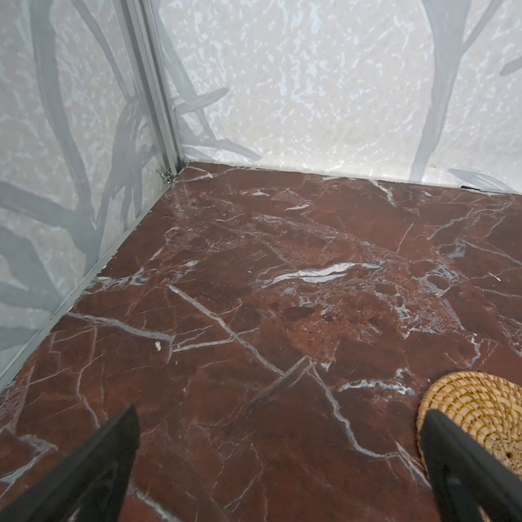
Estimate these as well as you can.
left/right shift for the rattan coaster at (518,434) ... Right by 160 millimetres.
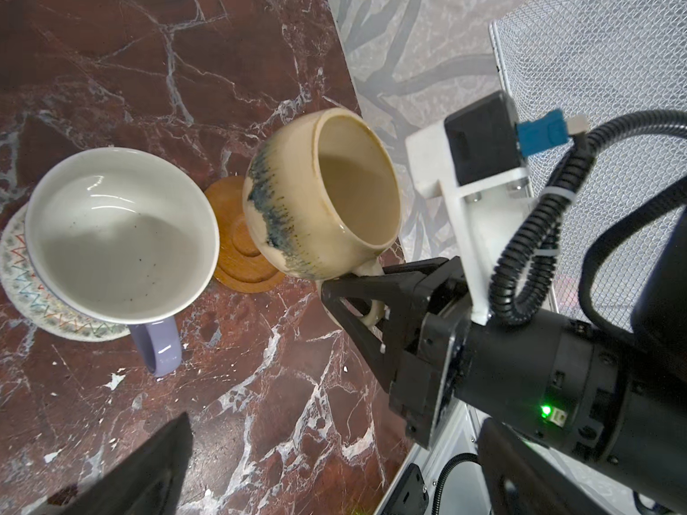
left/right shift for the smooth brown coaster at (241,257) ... Left by 86 millimetres.
